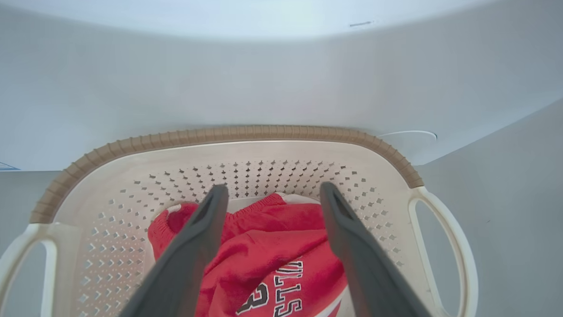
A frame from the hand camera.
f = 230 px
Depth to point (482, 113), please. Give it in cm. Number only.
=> 18.2
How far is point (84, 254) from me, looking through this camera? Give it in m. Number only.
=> 0.167
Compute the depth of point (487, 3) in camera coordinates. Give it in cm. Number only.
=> 11.0
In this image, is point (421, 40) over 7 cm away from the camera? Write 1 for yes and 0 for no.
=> 1
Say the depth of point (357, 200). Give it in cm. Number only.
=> 25.6
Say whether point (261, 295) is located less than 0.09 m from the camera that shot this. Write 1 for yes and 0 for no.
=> 0
